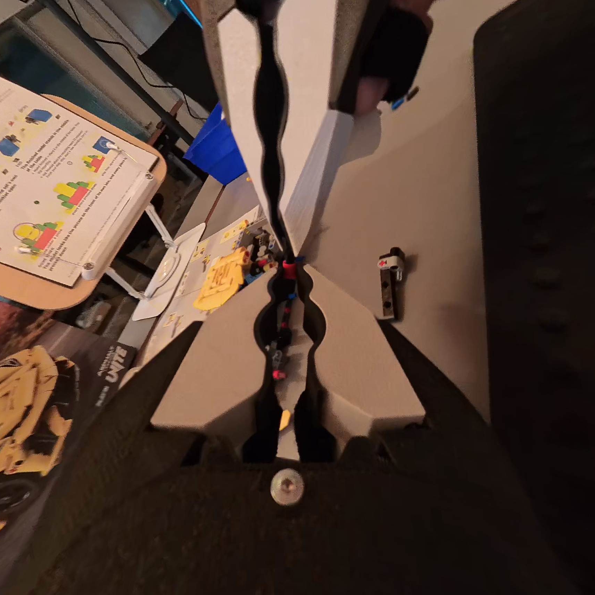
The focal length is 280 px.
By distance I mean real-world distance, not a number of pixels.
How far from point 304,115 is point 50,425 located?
50.1 cm

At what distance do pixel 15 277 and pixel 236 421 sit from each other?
498mm

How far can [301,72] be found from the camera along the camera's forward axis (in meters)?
0.097

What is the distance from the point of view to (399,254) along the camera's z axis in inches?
8.12

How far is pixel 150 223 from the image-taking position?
91.88 inches

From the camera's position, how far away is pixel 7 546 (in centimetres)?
32.6

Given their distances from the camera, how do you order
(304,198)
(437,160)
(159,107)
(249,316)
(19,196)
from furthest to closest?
(159,107) → (19,196) → (437,160) → (304,198) → (249,316)

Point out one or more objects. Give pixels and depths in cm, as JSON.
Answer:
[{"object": "short black beam", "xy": [389, 284], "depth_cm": 20.3}, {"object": "blue bin", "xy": [217, 151], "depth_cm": 55.3}, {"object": "tabletop", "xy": [411, 194], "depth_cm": 24.4}]

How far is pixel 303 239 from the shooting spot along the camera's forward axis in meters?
0.131

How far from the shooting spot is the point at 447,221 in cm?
20.8

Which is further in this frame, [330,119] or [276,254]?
[276,254]

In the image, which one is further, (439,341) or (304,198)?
(439,341)

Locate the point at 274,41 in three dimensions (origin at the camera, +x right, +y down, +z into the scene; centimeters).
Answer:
(-0.8, -9.4, 10.0)

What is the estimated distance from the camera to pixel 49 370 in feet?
1.297

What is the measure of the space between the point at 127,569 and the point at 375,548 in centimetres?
3.7

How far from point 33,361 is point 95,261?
15.9 centimetres

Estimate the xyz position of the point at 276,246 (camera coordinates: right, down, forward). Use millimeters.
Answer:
(-21, -52, 280)

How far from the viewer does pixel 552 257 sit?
136 millimetres
